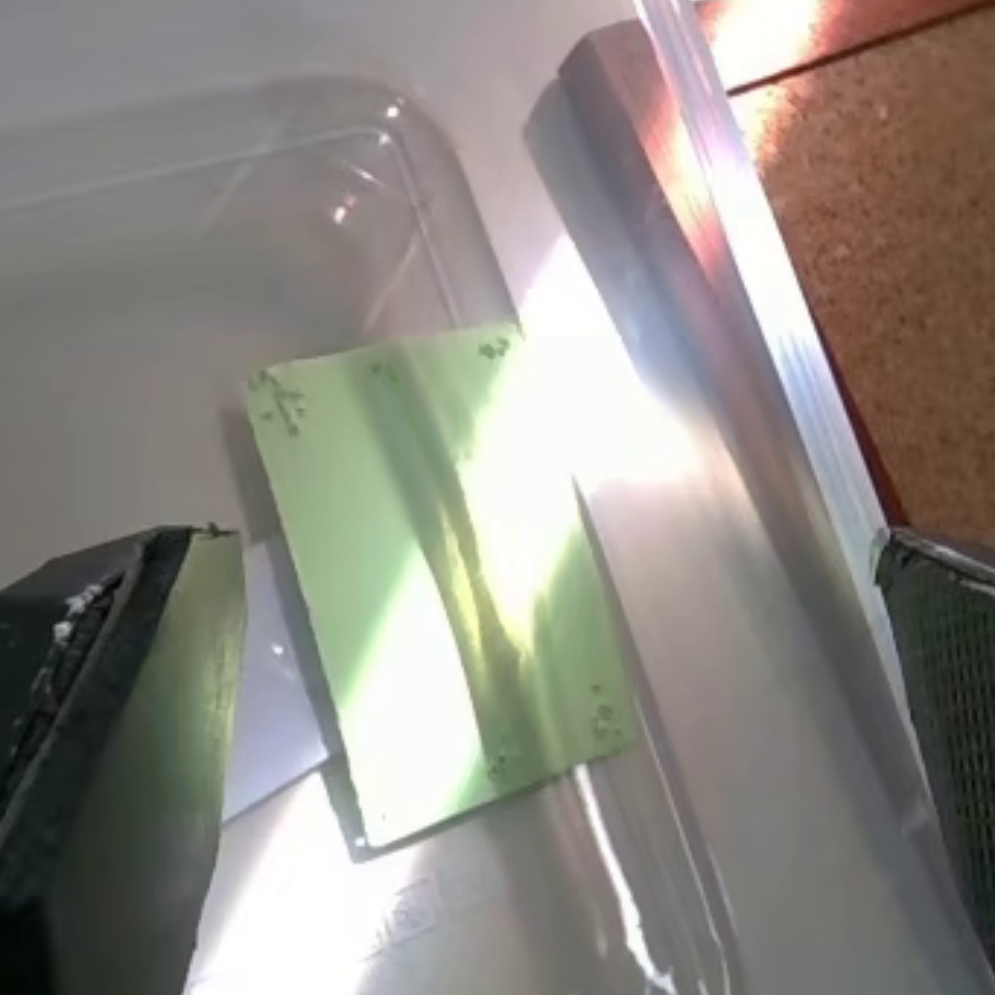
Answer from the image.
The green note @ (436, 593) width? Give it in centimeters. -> 5.0 centimeters
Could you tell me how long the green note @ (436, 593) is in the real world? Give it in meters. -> 0.076 meters
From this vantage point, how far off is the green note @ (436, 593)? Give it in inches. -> 7.3 inches
